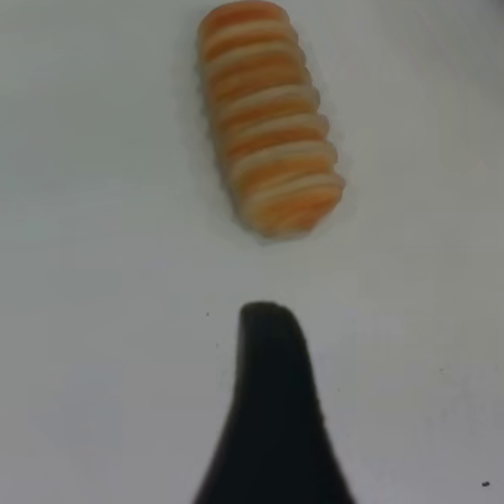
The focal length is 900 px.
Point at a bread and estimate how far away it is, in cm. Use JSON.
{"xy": [269, 113], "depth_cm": 50.8}
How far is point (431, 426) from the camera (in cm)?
47.3
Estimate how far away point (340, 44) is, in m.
0.570
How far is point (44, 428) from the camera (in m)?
0.479
